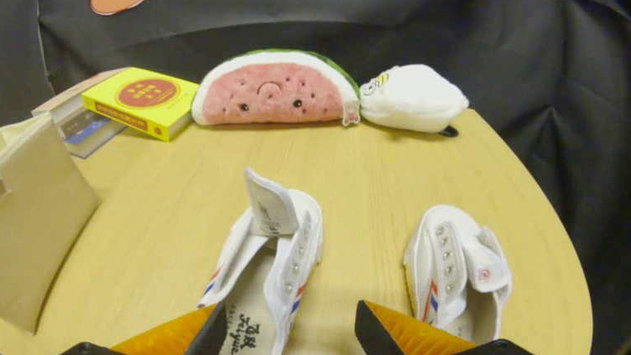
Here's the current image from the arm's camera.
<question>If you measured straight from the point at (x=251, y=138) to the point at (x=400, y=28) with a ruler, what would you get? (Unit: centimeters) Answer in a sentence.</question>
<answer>The segment joining the point at (x=251, y=138) and the point at (x=400, y=28) has a length of 53.1 centimeters.</answer>
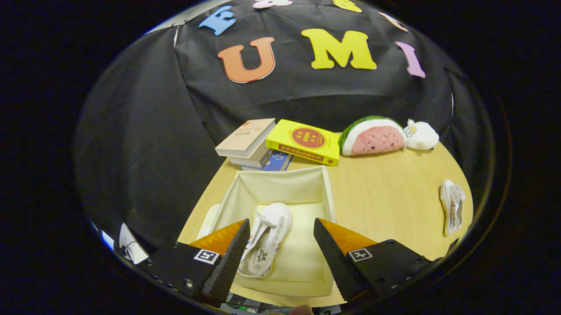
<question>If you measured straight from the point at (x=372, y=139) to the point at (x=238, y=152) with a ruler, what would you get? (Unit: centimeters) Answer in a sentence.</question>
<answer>The segment joining the point at (x=372, y=139) and the point at (x=238, y=152) has a length of 48.6 centimeters.</answer>
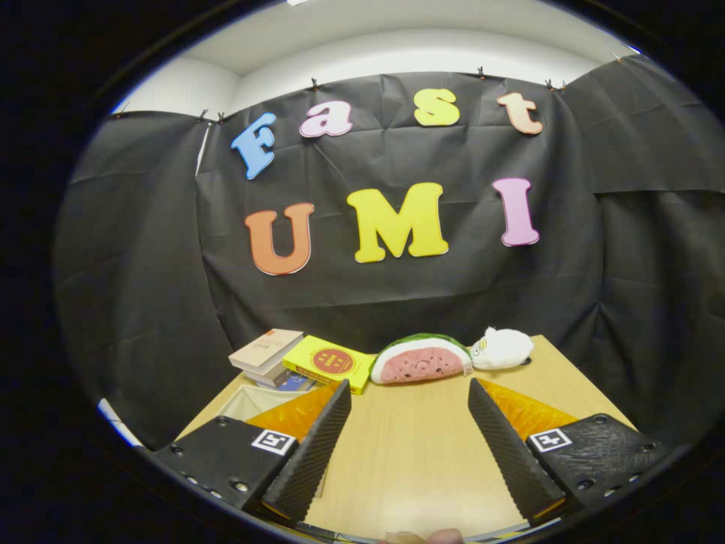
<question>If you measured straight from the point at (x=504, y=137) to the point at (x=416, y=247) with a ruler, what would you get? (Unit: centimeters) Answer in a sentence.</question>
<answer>The segment joining the point at (x=504, y=137) and the point at (x=416, y=247) has a length of 67.6 centimeters.</answer>
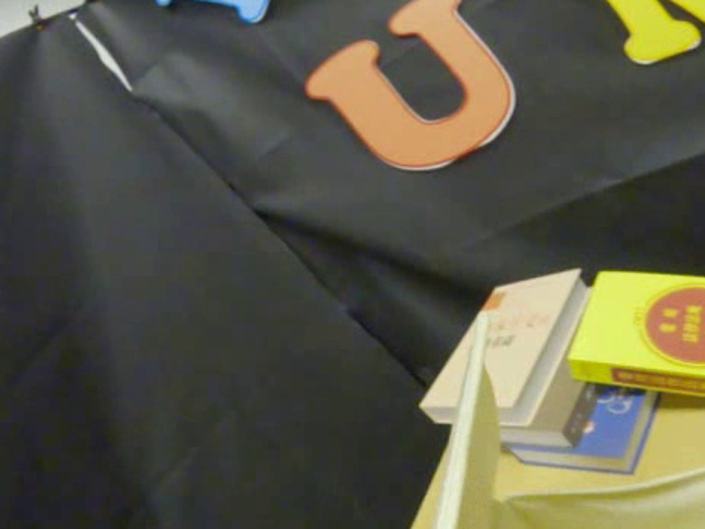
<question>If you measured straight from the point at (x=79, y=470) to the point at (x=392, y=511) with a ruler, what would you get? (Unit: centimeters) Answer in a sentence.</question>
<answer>The segment joining the point at (x=79, y=470) and the point at (x=392, y=511) has a length of 63.8 centimeters.</answer>
